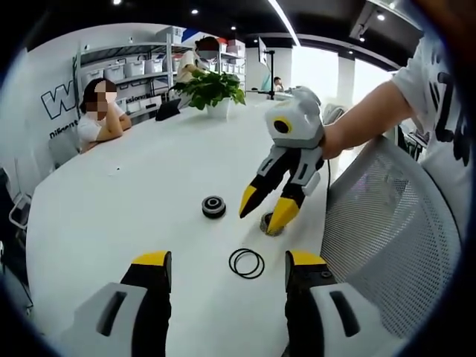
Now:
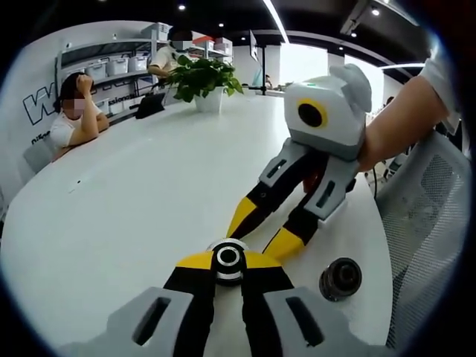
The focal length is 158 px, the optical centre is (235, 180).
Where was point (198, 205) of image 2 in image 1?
[203, 181]
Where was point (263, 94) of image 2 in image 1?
[271, 98]
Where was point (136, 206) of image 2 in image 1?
[166, 182]
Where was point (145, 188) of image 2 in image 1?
[172, 172]
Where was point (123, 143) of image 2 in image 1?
[149, 142]
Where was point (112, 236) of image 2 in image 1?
[151, 197]
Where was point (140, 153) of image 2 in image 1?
[165, 150]
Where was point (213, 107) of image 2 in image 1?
[221, 114]
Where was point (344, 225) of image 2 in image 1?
hidden
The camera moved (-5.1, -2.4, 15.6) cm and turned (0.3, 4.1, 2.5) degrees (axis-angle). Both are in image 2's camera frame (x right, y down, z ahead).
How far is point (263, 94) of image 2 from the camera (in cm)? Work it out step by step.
Match in image 1: (271, 98)
Lens distortion: too large to triangulate
Depth ≈ 177.5 cm
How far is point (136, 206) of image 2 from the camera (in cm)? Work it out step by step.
Match in image 1: (166, 182)
Lens distortion: too large to triangulate
Depth ≈ 19.1 cm
